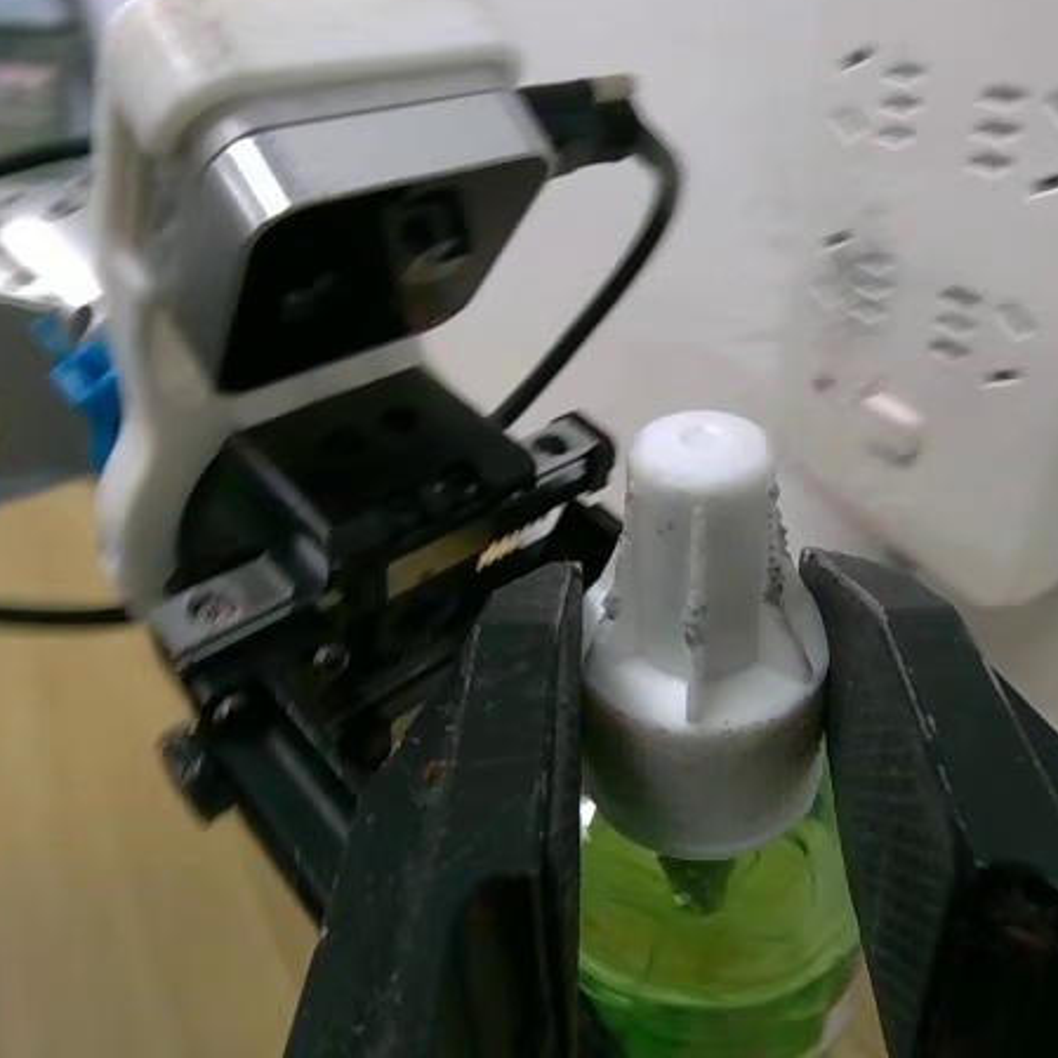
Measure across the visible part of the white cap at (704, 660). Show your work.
Physical size: about 4.4 cm
Endpoints: (701, 859), (710, 413)
Size in pixels = sqrt((710 - 701)^2 + (859 - 413)^2) = 446 px
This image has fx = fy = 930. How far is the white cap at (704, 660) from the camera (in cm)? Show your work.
Depth = focal length * physical size / size in pixels = 930 * 4.4 / 446 = 9.2 cm
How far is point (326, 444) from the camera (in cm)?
15.4
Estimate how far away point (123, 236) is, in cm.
12.9
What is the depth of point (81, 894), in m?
0.390
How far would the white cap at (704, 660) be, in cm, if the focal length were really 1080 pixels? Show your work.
Depth = focal length * physical size / size in pixels = 1080 * 4.4 / 446 = 10.7 cm
